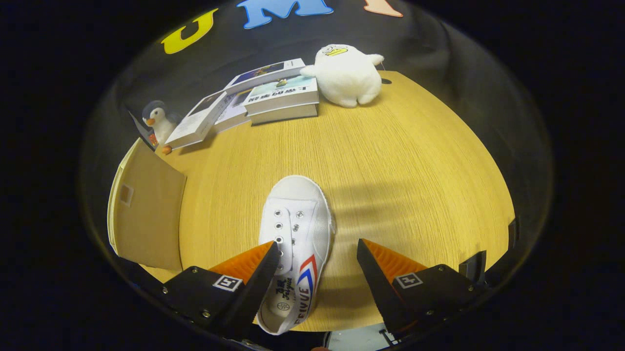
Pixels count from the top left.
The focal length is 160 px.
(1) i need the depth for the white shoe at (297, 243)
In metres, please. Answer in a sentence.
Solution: The range from the camera to the white shoe at (297, 243) is 0.152 metres.
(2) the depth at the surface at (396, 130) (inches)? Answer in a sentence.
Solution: From where the picture was taken, the surface at (396, 130) is about 10.6 inches away.
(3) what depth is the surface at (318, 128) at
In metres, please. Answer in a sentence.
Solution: The z-distance from the camera to the surface at (318, 128) is 0.305 metres.
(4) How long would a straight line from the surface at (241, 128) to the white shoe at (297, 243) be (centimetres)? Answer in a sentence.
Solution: The real-world distance between the surface at (241, 128) and the white shoe at (297, 243) is approximately 35.6 centimetres.
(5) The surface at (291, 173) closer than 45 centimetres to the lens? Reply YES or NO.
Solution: YES
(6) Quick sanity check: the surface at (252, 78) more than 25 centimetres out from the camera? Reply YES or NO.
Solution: YES
